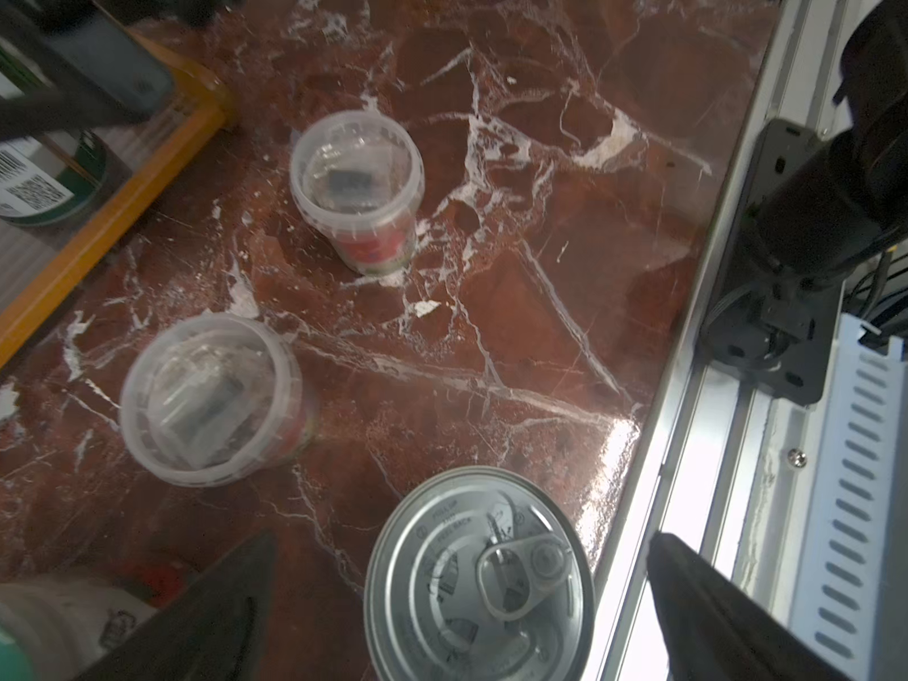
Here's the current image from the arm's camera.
> To center the gripper on the tall can at x=41, y=180, go left or right?
left
> Distance the end effector must still advance to come level with the tall can at x=41, y=180?
~17.1 centimetres
> How big a vertical shift, in the tool frame, aims the gripper at the tall can at x=41, y=180?
up by 6.5 centimetres
